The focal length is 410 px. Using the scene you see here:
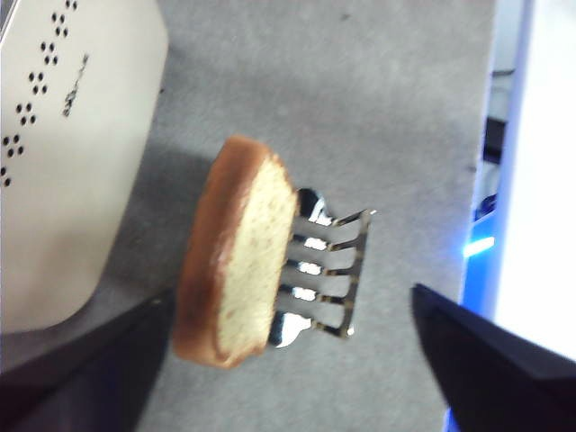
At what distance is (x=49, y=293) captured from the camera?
215 millimetres

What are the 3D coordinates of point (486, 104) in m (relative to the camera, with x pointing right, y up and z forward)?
(0.158, 0.092, 0.338)

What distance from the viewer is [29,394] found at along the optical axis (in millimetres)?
69

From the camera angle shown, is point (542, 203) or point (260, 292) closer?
point (260, 292)

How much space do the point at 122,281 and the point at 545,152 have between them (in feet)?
1.123

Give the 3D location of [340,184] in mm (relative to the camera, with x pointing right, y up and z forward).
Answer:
(35, 25, 315)

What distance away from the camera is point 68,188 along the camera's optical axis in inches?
7.83

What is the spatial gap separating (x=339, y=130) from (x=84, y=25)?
19.2 centimetres

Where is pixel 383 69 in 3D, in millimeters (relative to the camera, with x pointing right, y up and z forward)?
(73, 121, 338)

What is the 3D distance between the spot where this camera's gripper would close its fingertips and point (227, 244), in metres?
0.051

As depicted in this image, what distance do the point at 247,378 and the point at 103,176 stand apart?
16.2 cm

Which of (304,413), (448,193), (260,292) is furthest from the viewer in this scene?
(448,193)

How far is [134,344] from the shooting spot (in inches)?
3.95

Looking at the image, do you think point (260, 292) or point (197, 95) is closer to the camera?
point (260, 292)

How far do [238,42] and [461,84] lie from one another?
0.187 m

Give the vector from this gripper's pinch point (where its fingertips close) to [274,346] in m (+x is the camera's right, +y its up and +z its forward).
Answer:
(-0.015, -0.061, 0.163)

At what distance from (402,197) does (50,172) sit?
0.234 meters

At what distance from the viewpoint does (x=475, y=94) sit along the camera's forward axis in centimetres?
33.9

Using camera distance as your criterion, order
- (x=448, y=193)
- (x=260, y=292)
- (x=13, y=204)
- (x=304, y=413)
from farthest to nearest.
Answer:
(x=448, y=193), (x=304, y=413), (x=260, y=292), (x=13, y=204)

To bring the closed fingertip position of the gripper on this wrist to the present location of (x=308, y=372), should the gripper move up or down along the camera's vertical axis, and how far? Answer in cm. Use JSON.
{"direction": "down", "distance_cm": 7.9}

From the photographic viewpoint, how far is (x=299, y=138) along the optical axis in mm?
320

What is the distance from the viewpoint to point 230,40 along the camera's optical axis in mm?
333

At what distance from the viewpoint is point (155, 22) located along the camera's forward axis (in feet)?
0.902

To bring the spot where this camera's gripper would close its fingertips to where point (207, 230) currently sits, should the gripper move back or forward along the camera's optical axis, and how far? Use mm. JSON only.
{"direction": "forward", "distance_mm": 40}

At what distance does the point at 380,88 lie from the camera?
13.16 inches

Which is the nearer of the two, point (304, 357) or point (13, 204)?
point (13, 204)

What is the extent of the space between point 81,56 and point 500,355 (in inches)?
7.88
